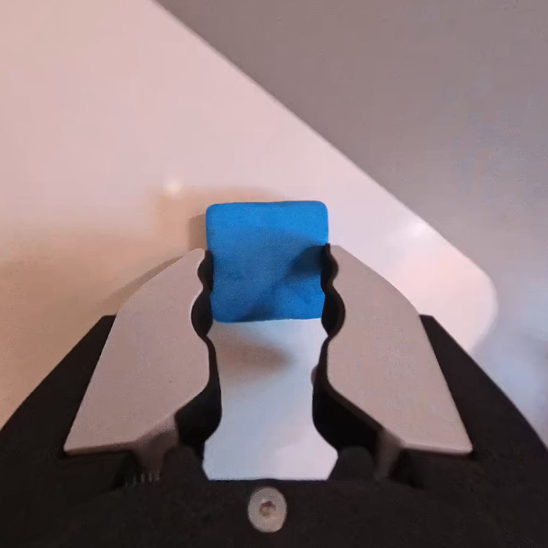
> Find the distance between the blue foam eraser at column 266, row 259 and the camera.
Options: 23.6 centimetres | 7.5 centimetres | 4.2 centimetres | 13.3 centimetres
13.3 centimetres
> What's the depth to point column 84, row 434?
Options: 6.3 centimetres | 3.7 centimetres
6.3 centimetres
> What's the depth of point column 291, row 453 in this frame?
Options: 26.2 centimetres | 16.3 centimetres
16.3 centimetres
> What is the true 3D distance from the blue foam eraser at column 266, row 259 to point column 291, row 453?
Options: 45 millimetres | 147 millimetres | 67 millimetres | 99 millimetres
99 millimetres
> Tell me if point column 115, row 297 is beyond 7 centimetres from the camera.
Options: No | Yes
Yes
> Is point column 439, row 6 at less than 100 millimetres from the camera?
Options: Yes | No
No
